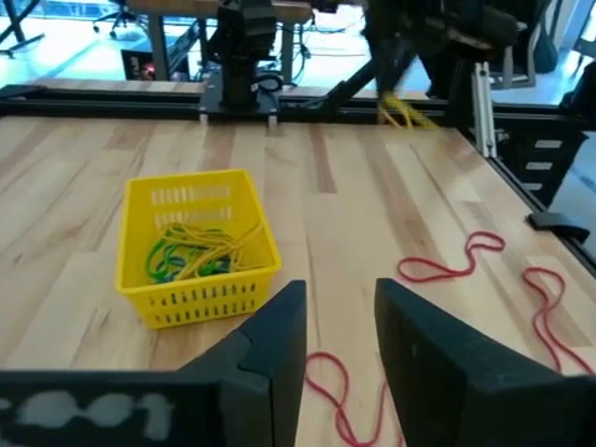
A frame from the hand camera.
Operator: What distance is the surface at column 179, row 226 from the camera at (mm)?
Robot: 398 millimeters from the camera.
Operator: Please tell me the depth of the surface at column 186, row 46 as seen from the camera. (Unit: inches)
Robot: 97.8 inches.
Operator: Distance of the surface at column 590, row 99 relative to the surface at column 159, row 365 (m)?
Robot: Straight line: 0.775 meters.
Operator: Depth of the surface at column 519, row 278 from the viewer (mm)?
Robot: The surface at column 519, row 278 sits about 375 millimeters away.
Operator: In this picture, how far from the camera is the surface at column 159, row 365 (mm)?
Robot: That's 285 millimeters.
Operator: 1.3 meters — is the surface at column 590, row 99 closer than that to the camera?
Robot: yes
